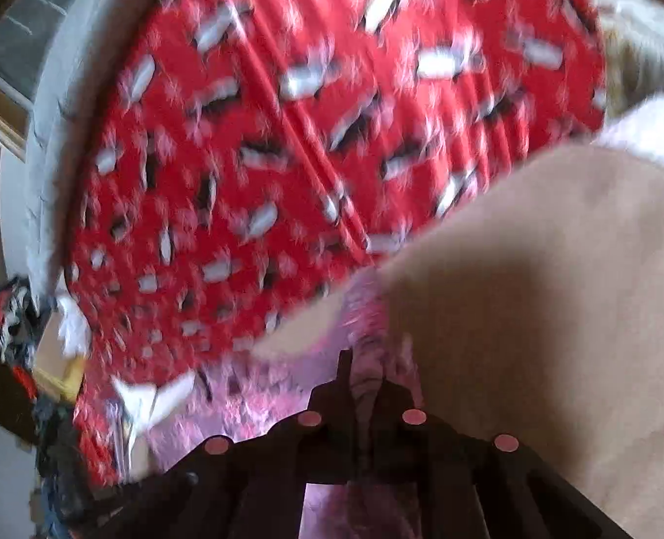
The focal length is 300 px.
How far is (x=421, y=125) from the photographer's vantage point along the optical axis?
7.87 inches

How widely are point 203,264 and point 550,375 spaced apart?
310mm

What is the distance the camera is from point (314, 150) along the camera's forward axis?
21.6cm

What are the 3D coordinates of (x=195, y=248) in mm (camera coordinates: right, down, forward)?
(-139, -22, 284)

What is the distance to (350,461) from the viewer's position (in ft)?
0.247

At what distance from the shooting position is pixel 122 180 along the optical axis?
0.223 meters

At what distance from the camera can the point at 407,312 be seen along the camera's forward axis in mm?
172

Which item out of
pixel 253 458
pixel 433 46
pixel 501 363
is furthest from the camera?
pixel 433 46

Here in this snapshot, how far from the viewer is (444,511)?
0.047 meters

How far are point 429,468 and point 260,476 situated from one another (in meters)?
0.043

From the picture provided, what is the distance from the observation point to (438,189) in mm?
239

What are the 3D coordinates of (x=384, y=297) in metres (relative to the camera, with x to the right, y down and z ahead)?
(0.033, 0.018, 0.188)

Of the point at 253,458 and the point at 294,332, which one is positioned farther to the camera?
the point at 294,332

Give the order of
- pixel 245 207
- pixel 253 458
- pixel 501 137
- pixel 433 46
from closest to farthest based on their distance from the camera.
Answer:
pixel 253 458 < pixel 433 46 < pixel 501 137 < pixel 245 207

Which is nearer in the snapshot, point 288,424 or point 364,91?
point 288,424

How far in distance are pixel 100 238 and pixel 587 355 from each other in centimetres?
42.1

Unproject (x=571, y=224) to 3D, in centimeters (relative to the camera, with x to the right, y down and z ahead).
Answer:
(12.3, -2.5, 11.8)

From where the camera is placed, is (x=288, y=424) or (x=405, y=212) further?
(x=405, y=212)

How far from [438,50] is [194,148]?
0.646 feet

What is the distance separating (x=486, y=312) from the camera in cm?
13.6

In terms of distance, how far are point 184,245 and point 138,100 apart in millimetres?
153

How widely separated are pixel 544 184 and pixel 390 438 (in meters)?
0.161

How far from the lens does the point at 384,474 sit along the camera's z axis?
0.241 feet
